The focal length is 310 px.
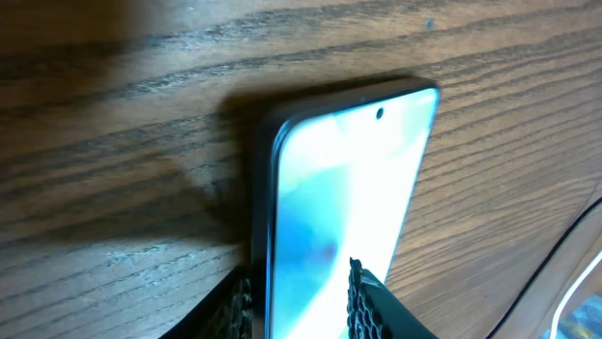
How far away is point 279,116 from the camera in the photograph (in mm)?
84

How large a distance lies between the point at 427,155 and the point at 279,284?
0.271 feet

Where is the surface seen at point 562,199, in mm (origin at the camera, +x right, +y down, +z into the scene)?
(224, 26, 262)

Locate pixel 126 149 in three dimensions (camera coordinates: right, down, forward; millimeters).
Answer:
(-42, -5, 76)

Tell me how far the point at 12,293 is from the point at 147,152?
0.049 metres

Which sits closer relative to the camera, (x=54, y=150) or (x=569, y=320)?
(x=54, y=150)

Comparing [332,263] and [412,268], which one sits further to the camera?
[412,268]

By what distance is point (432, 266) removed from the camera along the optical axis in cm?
19.2

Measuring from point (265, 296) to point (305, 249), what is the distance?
21 mm

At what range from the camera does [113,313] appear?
0.095 m

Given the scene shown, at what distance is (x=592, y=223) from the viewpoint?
36.1cm

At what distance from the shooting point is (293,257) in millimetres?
103

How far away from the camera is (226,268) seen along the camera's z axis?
4.30 inches

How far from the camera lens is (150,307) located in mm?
101

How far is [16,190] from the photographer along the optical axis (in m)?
0.068

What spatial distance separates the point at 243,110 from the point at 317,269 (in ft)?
0.207

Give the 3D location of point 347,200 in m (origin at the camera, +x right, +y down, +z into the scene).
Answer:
(0.016, 0.010, 0.106)

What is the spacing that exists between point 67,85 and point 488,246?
0.841ft

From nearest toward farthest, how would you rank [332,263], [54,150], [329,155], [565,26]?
[54,150]
[329,155]
[332,263]
[565,26]

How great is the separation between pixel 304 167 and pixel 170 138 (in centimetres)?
3.6

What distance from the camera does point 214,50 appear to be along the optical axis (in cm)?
7.5

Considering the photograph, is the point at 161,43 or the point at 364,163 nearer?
the point at 161,43

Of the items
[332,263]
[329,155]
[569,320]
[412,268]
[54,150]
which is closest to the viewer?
[54,150]
